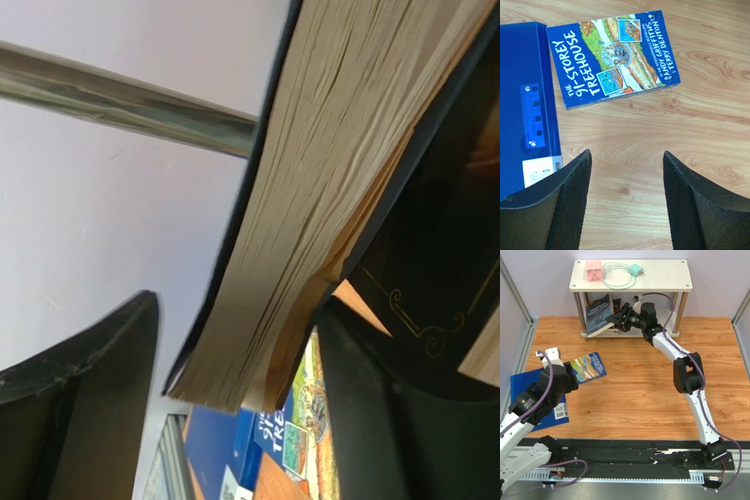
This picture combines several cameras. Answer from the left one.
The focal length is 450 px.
Query: How far forward of the tool tip is the silver shelf post located at column 59, row 89, along the tool axis?
Result: Roughly 0.114 metres ahead of the tips.
Query: Would the tool's pointing direction hit within 0.04 metres of the silver shelf post located at column 59, row 89? True or false?
Result: False.
